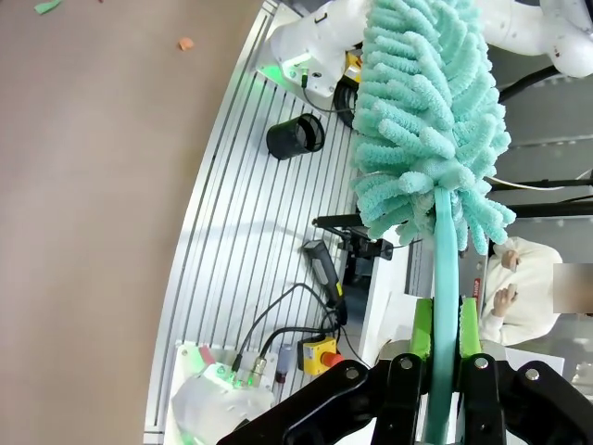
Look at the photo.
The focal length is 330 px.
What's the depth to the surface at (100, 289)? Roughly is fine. Around 14 inches.
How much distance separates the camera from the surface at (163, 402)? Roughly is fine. Around 17 inches.
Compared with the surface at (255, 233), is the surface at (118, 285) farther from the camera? No.
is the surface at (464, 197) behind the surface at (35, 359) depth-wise No.
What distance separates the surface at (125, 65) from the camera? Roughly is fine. Around 15 inches.
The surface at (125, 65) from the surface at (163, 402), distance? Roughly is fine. Around 19 inches.
